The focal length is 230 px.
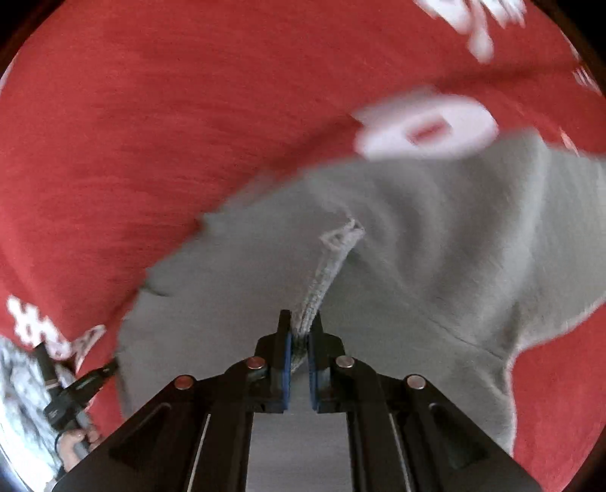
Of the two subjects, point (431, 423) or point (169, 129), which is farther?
point (169, 129)

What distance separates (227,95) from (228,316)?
0.144 metres

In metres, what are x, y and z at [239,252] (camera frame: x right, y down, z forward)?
(-0.038, -0.003, 0.150)

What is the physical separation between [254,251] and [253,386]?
0.297 ft

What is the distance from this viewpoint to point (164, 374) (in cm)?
14.4

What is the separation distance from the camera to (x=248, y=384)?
6.5cm

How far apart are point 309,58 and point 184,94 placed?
0.084 meters

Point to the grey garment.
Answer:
[379, 265]

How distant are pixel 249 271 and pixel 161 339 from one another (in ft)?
0.310

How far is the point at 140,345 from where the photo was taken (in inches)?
6.43

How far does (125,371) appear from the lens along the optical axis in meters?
0.168

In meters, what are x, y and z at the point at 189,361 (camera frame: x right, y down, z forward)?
(-0.075, 0.073, 0.138)

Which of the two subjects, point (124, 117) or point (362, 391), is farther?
point (124, 117)

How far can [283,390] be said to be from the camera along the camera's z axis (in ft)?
0.212

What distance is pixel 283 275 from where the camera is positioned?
0.429ft

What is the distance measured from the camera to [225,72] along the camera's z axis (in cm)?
10.4

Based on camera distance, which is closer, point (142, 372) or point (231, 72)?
point (231, 72)

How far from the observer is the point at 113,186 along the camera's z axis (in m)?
0.134
